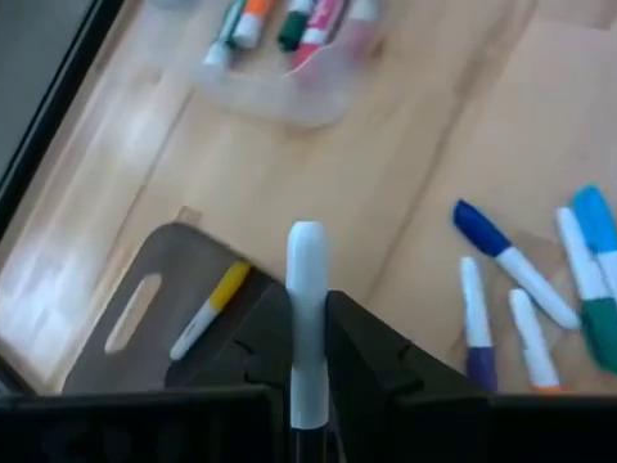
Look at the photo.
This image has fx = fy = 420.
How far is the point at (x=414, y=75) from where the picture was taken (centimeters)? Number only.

29.0

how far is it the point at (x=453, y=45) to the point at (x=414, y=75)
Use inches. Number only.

1.2

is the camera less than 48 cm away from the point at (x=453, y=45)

Yes.

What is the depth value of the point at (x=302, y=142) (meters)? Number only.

0.306

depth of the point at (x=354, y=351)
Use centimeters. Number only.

7.5

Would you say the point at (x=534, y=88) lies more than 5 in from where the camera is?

Yes.

